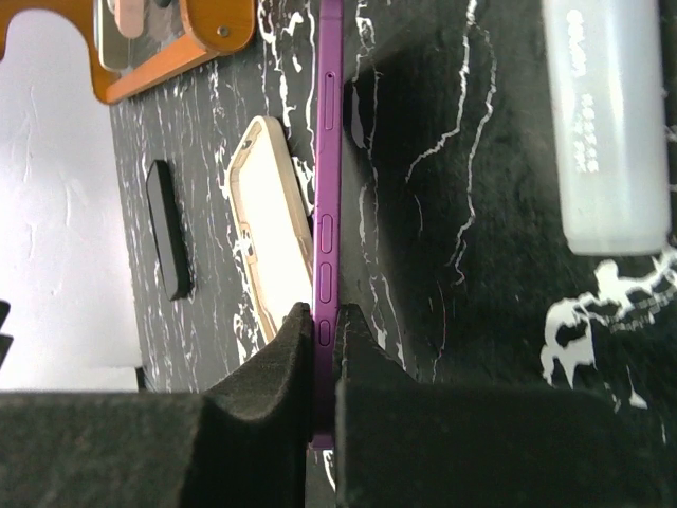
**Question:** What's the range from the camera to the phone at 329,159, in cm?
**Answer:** 13.7 centimeters

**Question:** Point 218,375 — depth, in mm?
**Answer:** 440 millimeters

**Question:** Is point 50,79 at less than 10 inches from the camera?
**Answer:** No

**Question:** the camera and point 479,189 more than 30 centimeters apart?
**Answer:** No

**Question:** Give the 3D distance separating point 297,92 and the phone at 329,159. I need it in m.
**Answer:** 0.123 meters

